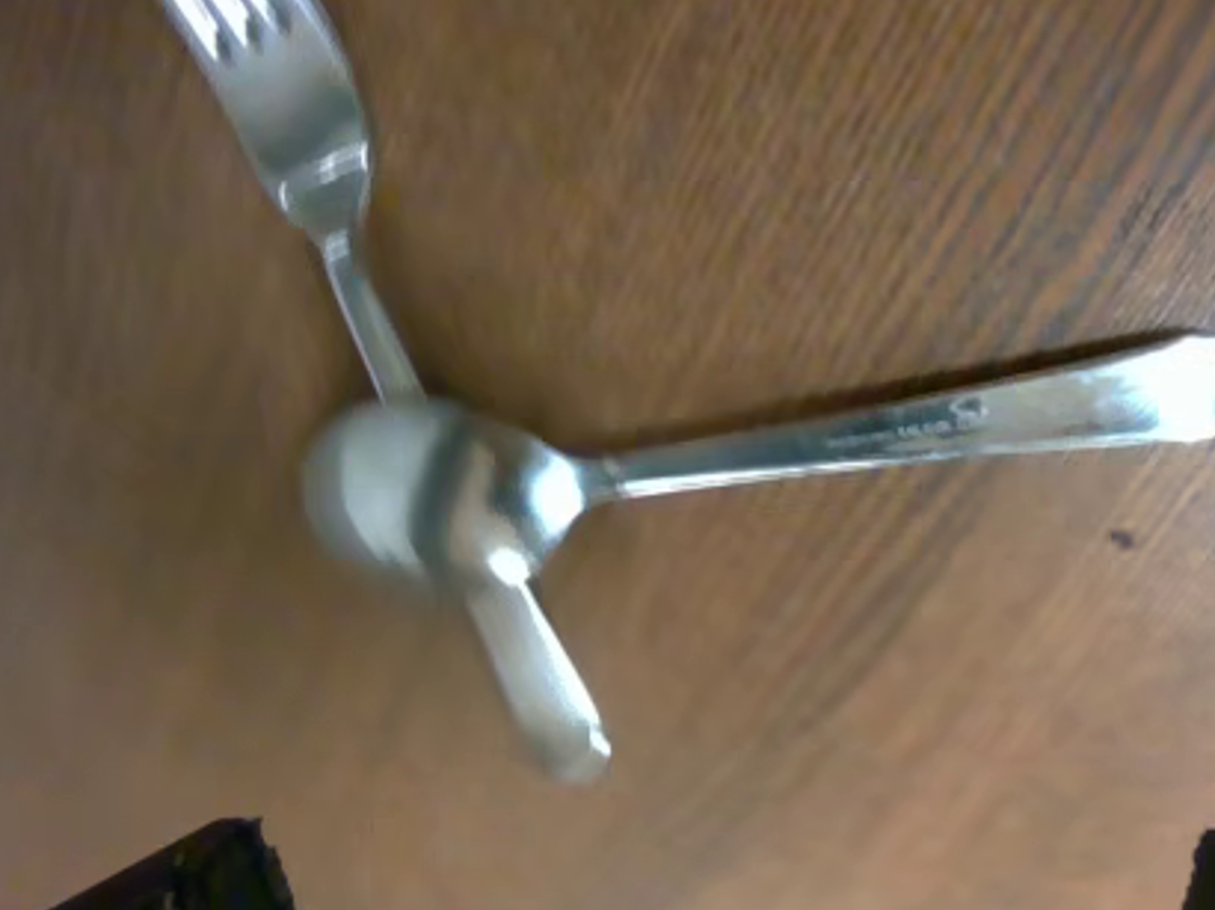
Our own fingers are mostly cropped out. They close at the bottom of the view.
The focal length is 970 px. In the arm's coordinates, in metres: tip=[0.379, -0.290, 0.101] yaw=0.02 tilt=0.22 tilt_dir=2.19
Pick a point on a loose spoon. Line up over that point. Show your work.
Loose spoon: pixel (763, 460)
Where the gripper would land: (792, 565)
Error right in the picture ≈ -0.006 m
Error up in the picture ≈ 0.021 m
Picture right, in the arm's axes = (cos(yaw), sin(yaw)) = (cos(0.02), sin(0.02)) = (1.000, 0.020)
Picture up, in the arm's axes = (-sin(yaw), cos(yaw)) = (-0.020, 1.000)
Move = error right × picture right + error up × picture up = -0.006 × (1.000, 0.020) + 0.021 × (-0.020, 1.000) = (-0.006, 0.021) m
Goal = tip + move = (0.379, -0.290) + (-0.006, 0.021) = (0.373, -0.269) m
Length of the move = √((-0.006)² + 0.021²) = 0.022 m
Lined up to begin with (within 0.02 m)? 0.022 ≥ 0.02, so no
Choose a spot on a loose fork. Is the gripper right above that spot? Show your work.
Loose fork: pixel (306, 140)
Where the gripper would land: (792, 565)
Error right in the picture ≈ -0.095 m
Error up in the picture ≈ 0.083 m
Picture right, in the arm's axes = (cos(yaw), sin(yaw)) = (cos(0.02), sin(0.02)) = (1.000, 0.020)
Picture up, in the arm's axes = (-sin(yaw), cos(yaw)) = (-0.020, 1.000)
Move = error right × picture right + error up × picture up = -0.095 × (1.000, 0.020) + 0.083 × (-0.020, 1.000) = (-0.097, 0.081) m
Goal = tip + move = (0.379, -0.290) + (-0.097, 0.081) = (0.282, -0.209) m
Length of the move = √((-0.097)² + 0.081²) = 0.126 m
Lined up (within 0.02 m)? 0.126 ≥ 0.02, so no
